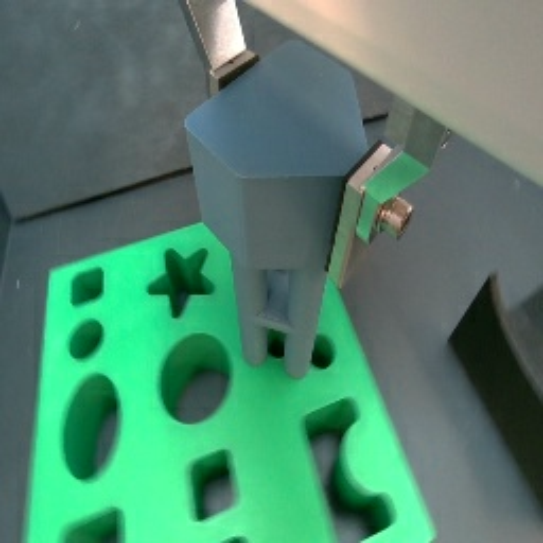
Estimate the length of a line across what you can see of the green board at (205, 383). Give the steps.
Physical span: about 23.9 cm
Endpoints: (41, 383), (374, 383)
Span in the image = 374 - 41 = 333 px
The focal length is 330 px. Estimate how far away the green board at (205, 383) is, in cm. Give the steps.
Depth = focal length * physical span / span in the image = 330 * 23.9 / 333 = 23.7 cm
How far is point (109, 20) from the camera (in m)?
0.366
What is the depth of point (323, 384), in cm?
23.4
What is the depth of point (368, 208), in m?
0.108
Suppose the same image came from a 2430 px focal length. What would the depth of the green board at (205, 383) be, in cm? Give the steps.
Depth = focal length * physical span / span in the image = 2430 * 23.9 / 333 = 174.4 cm
